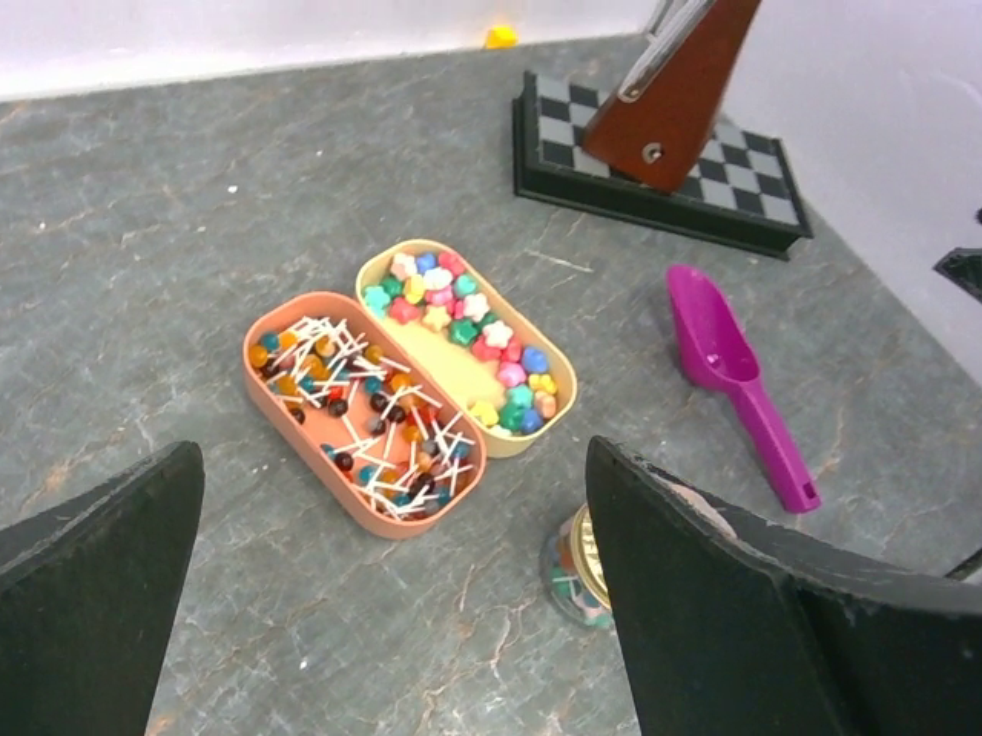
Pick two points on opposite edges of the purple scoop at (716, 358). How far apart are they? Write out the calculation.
Actual size ≈ 22.5 cm
Endpoints: (671, 267), (794, 511)
Apparent size = √((794 − 671)² + (511 − 267)²) = 273 px
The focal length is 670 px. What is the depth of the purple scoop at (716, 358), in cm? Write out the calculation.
Depth = focal length × actual size ÷ apparent size = 670 × 22.5 ÷ 273 = 55.2 cm
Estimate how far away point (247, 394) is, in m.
0.49
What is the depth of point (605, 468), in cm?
13.4
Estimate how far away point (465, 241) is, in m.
0.62
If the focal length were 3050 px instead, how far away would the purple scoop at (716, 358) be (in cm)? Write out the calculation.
Depth = focal length × actual size ÷ apparent size = 3050 × 22.5 ÷ 273 = 251.4 cm
